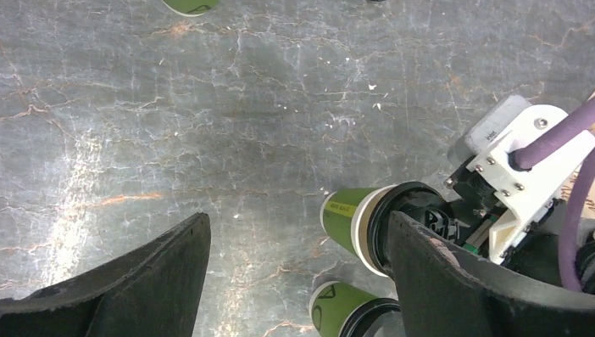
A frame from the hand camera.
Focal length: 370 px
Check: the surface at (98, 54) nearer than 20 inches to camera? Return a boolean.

true

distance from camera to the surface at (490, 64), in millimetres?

The surface at (490, 64) sits about 530 millimetres away.

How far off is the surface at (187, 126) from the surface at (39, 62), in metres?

Just about 0.138 metres.

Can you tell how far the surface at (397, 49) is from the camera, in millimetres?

Depth: 470 millimetres.

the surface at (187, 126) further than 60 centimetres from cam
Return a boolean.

false

